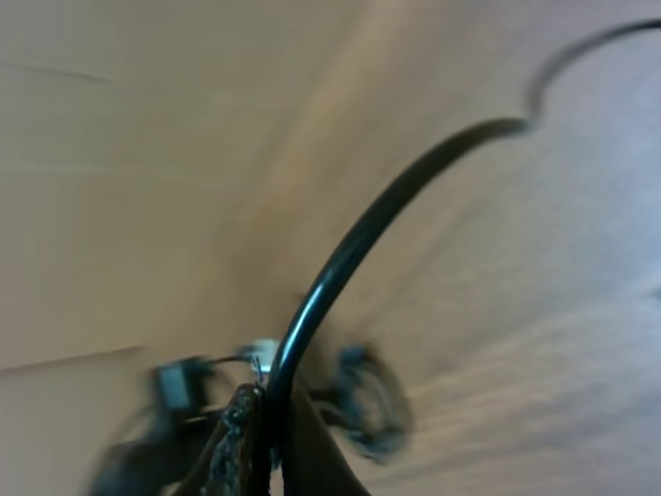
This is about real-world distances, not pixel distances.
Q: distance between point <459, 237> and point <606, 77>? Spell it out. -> Sixteen centimetres
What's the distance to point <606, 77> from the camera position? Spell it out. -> Thirty-three centimetres
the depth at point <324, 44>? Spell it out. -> Fifty-one centimetres
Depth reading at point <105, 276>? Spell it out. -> Seventy-seven centimetres
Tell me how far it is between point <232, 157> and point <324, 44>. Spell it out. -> Twenty centimetres
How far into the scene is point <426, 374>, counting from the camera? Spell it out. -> Forty-six centimetres
